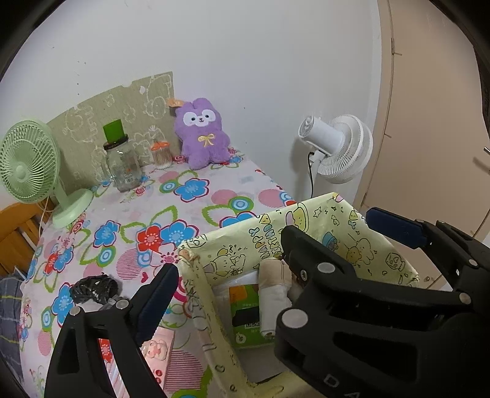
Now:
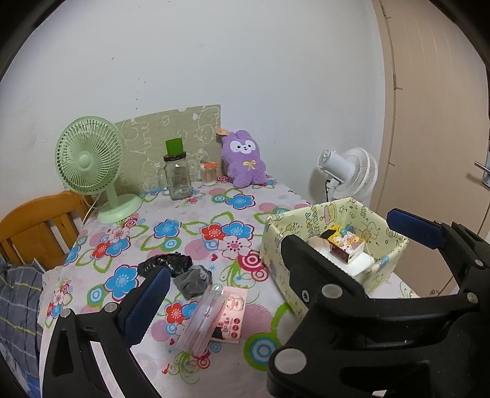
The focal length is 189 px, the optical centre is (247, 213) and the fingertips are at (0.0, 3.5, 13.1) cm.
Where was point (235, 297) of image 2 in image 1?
[158, 341]
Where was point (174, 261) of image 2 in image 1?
[97, 287]
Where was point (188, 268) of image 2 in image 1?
[110, 297]
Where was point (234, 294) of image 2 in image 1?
[158, 336]
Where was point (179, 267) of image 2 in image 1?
[102, 294]
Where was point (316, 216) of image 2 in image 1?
[271, 229]
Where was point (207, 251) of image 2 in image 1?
[138, 267]
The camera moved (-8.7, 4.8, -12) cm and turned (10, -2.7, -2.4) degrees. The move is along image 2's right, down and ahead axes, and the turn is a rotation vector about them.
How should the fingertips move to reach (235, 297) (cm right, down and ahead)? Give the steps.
In image 1: (158, 341)
Lens distortion: too large to triangulate
Depth ≈ 26.3 cm
Right of the camera ≈ -1.7 cm
Down from the camera ≈ 12.5 cm
From the fingertips = (right, down, depth) − fingertips = (-1.7, 12.5, 26.3) − (0.0, 3.5, 13.1) = (-1.7, 9.0, 13.2) cm
Between the fingers? no
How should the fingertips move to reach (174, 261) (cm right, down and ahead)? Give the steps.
In image 1: (97, 287)
Lens distortion: too large to triangulate
Depth ≈ 30.2 cm
Right of the camera ≈ -12.5 cm
Down from the camera ≈ 8.2 cm
From the fingertips = (right, down, depth) − fingertips = (-12.5, 8.2, 30.2) − (0.0, 3.5, 13.1) = (-12.5, 4.7, 17.1) cm
Between the fingers? no
